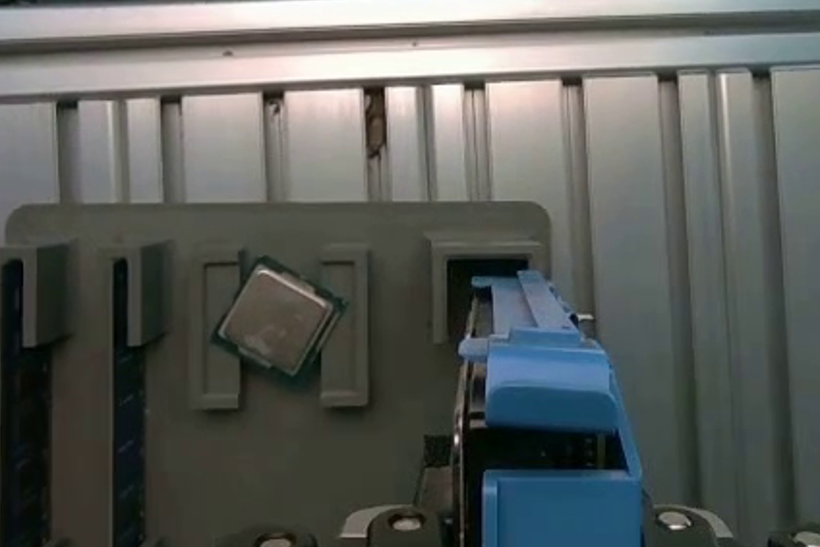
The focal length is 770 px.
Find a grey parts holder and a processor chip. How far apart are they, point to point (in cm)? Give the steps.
Grey parts holder: at (147, 443), depth ≈ 28.7 cm
Processor chip: at (281, 317), depth ≈ 28.3 cm
Gap across the image ≈ 7.2 cm
Depth gap = 28.7 − 28.3 = 0.4 cm
Total distance = √(gap across the image² + depth gap²) = √(7.2² + 0.4²) = 7.2 cm
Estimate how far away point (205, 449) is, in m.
0.29
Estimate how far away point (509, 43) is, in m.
0.31
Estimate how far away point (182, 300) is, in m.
0.28
